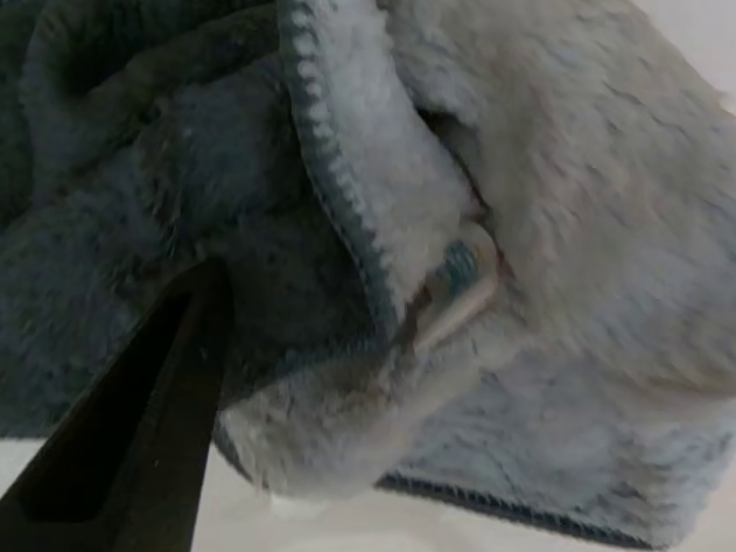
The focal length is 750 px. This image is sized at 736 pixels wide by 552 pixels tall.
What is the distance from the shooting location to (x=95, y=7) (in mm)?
137

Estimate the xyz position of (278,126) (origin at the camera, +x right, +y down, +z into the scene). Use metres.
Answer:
(-0.014, -0.024, 0.126)

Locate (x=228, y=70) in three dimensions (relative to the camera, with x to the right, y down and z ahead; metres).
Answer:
(-0.024, -0.035, 0.134)

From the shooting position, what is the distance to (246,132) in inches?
4.96

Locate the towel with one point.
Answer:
(46, 204)

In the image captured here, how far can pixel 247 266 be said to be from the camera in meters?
0.13

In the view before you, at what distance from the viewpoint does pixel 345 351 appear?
11.3 cm

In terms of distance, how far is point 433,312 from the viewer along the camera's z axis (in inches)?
4.01

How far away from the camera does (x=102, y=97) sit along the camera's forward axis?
13.6 centimetres

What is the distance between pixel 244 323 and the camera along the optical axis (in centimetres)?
12.0

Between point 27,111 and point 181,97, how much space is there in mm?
31

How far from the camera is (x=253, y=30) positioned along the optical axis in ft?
0.45
